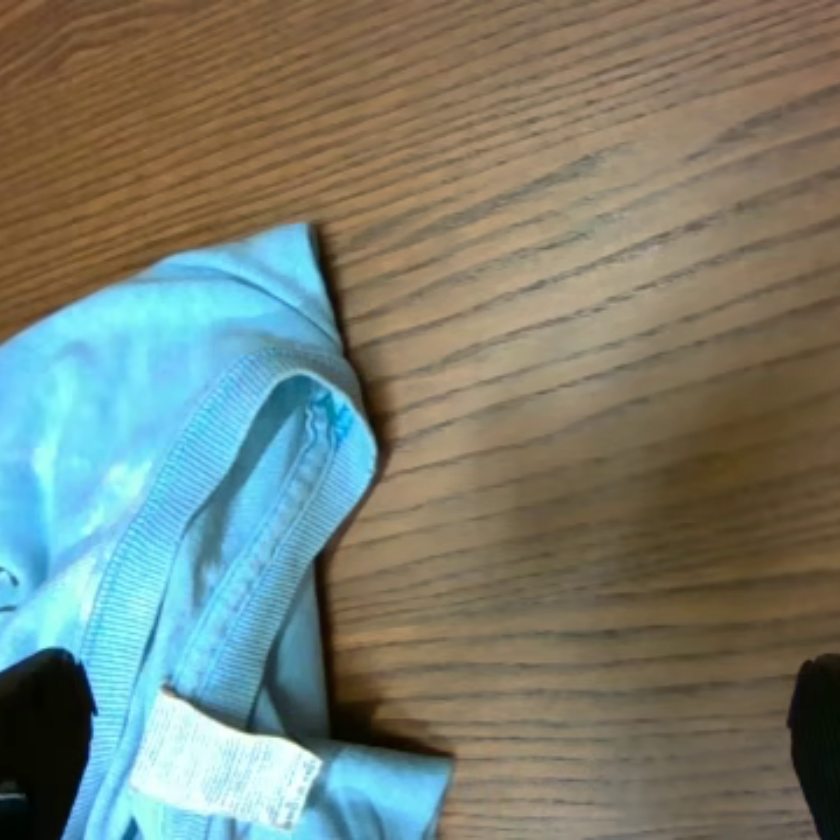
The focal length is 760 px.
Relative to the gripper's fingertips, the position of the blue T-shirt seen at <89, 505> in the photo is higher.
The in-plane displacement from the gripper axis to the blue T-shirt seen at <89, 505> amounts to 10.2 cm to the left and 4.4 cm down.
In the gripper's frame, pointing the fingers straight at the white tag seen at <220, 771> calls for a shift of 5.9 cm to the left and 10.1 cm down.
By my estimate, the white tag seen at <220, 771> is 20.4 cm from the camera.
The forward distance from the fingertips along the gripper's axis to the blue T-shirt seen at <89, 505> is 11.7 cm.
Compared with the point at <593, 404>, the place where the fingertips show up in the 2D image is lower.
